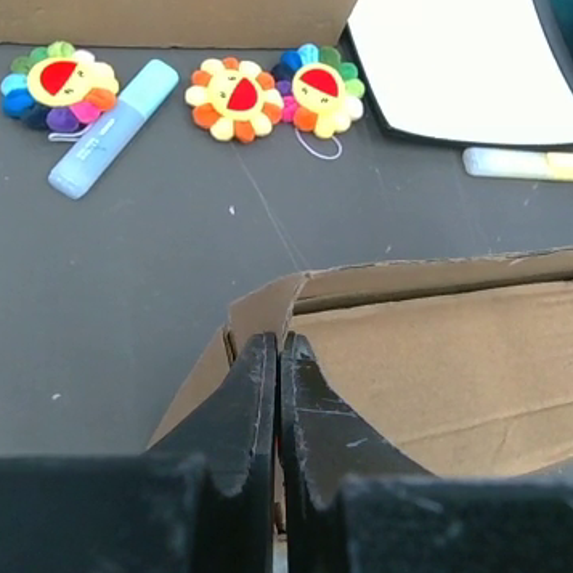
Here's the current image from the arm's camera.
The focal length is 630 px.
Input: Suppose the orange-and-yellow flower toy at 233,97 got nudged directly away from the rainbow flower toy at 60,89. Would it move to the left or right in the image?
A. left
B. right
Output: B. right
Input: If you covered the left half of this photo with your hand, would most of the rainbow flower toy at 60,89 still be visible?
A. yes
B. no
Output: B. no
